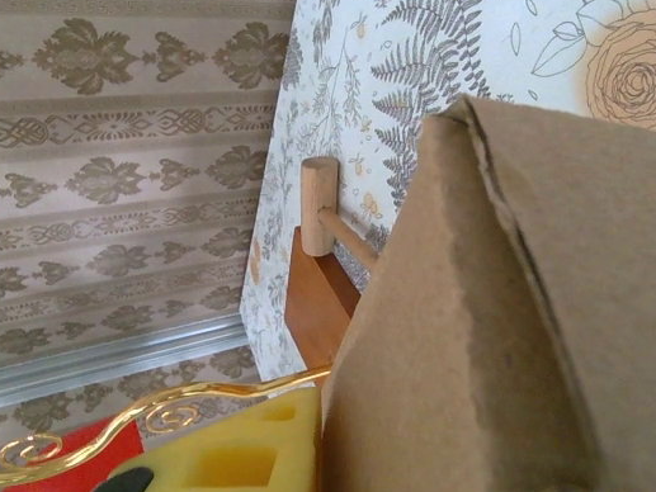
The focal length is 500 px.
Q: i need the depth for point (x=336, y=255)
A: 397 mm
Q: Which of point (x=560, y=88) and point (x=240, y=202) is at the greater distance from the camera?
A: point (x=240, y=202)
Q: what is distance of point (x=551, y=80) to the camera
A: 186 mm
Q: Camera distance of point (x=130, y=113)?
A: 437 mm
Q: Depth reading at point (x=37, y=388)?
A: 701 mm
Q: Camera-to-point (x=462, y=25) range?
A: 224 mm
